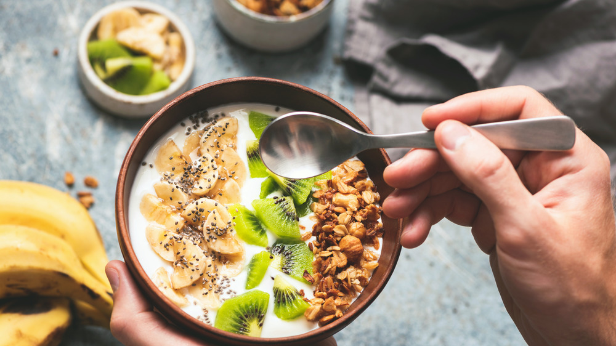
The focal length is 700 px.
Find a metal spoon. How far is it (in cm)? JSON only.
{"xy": [342, 141], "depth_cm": 38.1}
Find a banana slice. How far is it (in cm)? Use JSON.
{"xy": [188, 263], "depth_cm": 37.8}
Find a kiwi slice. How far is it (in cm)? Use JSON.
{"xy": [243, 313], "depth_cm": 37.5}
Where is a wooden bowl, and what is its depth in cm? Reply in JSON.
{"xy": [261, 96], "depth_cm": 42.0}
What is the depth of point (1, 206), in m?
0.429
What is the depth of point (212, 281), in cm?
38.0
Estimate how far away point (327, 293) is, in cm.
38.3
